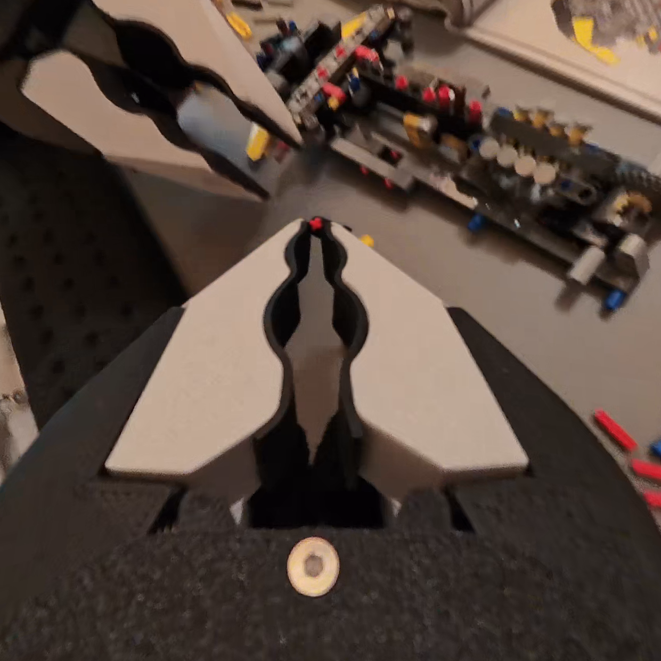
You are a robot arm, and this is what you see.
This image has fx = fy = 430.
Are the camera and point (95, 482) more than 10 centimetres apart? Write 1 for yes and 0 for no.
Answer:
0
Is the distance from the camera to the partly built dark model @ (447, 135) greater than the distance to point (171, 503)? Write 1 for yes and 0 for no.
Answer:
1
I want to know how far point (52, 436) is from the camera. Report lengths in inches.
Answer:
2.8 inches.
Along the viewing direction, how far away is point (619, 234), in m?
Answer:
0.172 metres.
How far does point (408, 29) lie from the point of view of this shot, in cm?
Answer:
21.7 centimetres.
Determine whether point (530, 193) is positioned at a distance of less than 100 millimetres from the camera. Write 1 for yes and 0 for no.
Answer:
0
